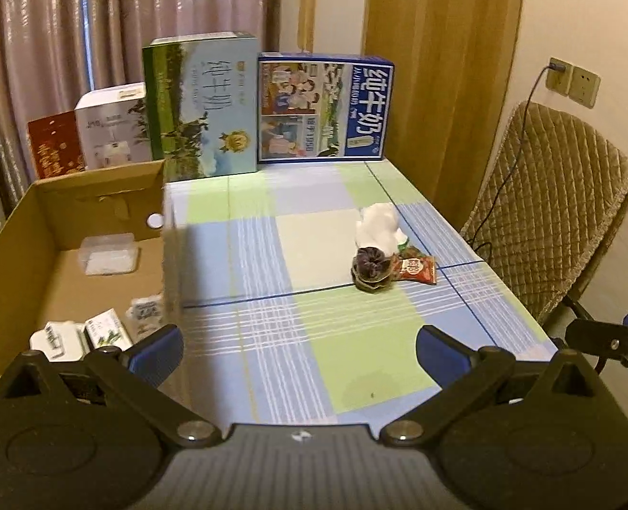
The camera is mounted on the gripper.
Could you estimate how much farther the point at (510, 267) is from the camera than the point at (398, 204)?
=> Approximately 27.3 centimetres
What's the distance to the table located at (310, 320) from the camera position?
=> Approximately 42.6 centimetres
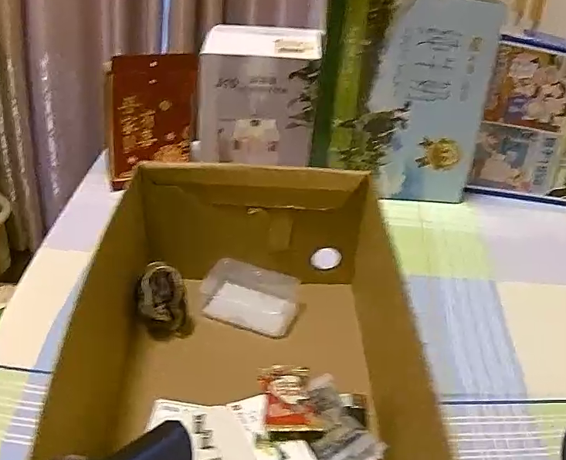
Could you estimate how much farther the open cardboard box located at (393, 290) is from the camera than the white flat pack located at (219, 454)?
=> Approximately 7.1 centimetres
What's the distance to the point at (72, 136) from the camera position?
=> Approximately 167.9 centimetres
